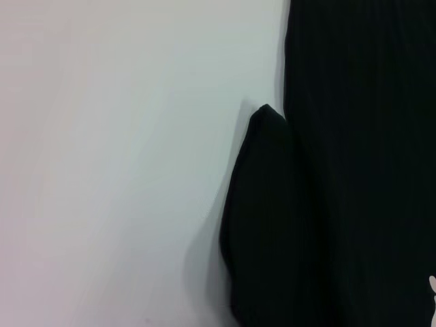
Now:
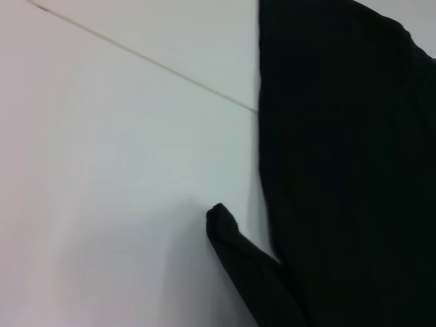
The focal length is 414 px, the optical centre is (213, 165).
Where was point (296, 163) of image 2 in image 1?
[328, 50]
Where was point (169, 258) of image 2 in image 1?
[183, 100]
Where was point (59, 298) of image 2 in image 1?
[51, 99]
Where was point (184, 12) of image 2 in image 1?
out of view
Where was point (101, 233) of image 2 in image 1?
[108, 46]
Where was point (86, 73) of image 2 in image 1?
out of view
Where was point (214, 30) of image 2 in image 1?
out of view
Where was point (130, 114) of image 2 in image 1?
out of view
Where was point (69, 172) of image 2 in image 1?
out of view
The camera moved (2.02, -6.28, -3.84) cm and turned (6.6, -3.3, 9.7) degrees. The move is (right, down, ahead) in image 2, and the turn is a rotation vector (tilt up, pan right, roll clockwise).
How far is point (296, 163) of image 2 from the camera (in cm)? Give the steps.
In image 1: (328, 50)
Lens distortion: small
Corrected for the turn = (328, 50) rotated by (-6.6, 3.3, -9.7) degrees = (334, 79)
Shift in y = 79 - 163 = -84 px
Pixels from centre = 79 - 165 = -86 px
Depth = (focal length * move down - pixels from centre * move ahead) / shift = (414 * (-6.28) - (-86) * (-3.84)) / (-84) = (-2599.92 - 330.24) / (-84) = -2930.16 / (-84) = 34.9 cm
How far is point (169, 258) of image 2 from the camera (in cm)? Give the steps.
In image 1: (183, 100)
Lens distortion: small
Corrected for the turn = (183, 100) rotated by (-6.6, 3.3, -9.7) degrees = (201, 152)
Shift in y = 152 - 258 = -106 px
Pixels from centre = 152 - 165 = -13 px
Depth = (focal length * move down - pixels from centre * move ahead) / shift = (414 * (-6.28) - (-13) * (-3.84)) / (-106) = (-2599.92 - 49.92) / (-106) = -2649.84 / (-106) = 25.0 cm
